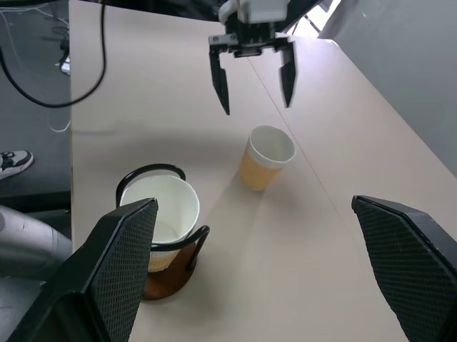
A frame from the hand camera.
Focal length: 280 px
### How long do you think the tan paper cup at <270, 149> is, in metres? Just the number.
0.097

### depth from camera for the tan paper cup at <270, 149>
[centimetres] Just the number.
44.3

